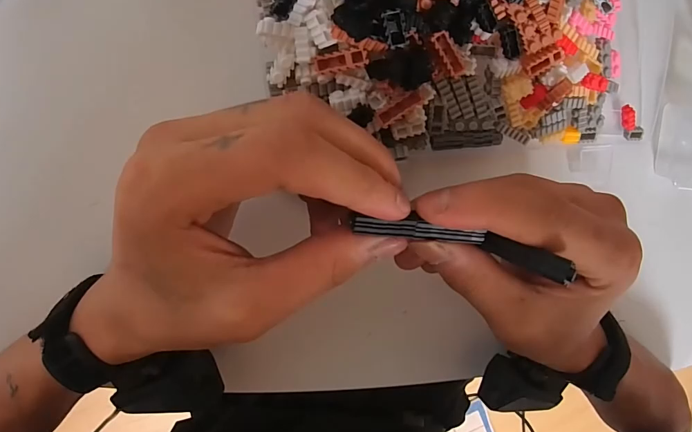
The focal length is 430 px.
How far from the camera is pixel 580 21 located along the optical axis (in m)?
0.160

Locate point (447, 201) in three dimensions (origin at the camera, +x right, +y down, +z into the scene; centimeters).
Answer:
(3.1, -0.5, 12.9)

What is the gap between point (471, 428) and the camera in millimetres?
1339

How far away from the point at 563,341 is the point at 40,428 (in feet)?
0.940

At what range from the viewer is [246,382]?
0.724 feet

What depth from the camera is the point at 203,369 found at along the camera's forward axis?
18.6 cm

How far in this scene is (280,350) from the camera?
0.225 m

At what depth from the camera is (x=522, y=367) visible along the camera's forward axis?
218 millimetres

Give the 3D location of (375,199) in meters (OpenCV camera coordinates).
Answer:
(0.009, -0.005, 0.121)

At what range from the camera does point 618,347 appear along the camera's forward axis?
19.1cm

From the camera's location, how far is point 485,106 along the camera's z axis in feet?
0.594

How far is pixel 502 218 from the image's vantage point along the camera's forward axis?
125mm

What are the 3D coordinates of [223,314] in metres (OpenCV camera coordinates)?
(-0.038, 0.030, 0.125)

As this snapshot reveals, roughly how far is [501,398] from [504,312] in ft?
0.334
